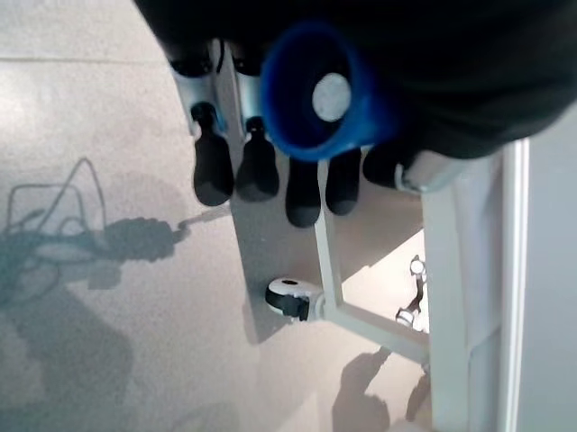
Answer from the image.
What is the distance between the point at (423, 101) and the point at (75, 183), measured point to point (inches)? 20.5 inches
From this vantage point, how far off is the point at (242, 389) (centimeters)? 63.2 centimeters
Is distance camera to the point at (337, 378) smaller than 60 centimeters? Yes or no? No
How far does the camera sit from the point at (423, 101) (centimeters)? 6.5 centimeters
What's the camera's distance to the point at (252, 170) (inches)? 4.7 inches
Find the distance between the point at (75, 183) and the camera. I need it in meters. 0.434 meters
